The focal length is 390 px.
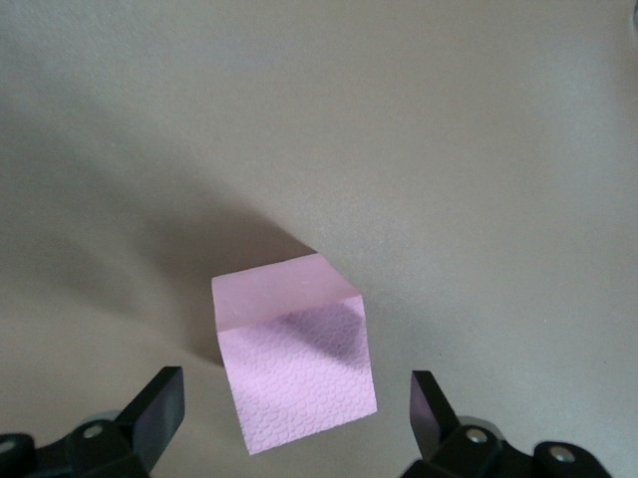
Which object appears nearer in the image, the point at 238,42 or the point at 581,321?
the point at 238,42

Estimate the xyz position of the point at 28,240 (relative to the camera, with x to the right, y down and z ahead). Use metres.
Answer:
(-0.133, -0.001, 0.174)

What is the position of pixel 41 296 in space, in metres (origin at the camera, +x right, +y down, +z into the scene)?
(-0.133, 0.025, 0.181)

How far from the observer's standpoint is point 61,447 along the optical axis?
10.3 cm

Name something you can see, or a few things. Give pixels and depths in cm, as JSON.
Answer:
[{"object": "pink block", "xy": [294, 349], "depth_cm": 15.5}]

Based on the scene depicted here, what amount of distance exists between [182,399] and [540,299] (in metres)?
0.24

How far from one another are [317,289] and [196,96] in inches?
4.15

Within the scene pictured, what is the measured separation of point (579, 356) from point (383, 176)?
0.22 m

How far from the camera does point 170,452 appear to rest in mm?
219

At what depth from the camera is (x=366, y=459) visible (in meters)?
0.26

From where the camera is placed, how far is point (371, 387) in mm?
171

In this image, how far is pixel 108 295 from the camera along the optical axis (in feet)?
0.62

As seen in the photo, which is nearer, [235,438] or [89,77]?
[89,77]

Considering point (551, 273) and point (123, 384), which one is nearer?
point (123, 384)

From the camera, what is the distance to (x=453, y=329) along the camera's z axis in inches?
9.97

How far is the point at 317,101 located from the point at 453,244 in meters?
0.12

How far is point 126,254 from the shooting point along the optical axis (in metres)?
0.19

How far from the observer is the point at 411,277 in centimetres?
23.5
